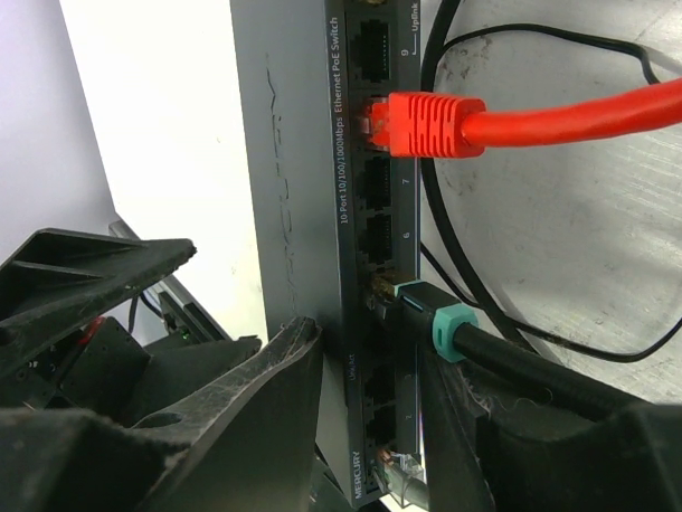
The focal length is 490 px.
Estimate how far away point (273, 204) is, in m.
0.152
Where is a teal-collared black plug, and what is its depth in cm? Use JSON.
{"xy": [436, 313], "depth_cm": 10.3}
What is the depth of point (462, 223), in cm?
23.0
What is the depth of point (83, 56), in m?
0.577
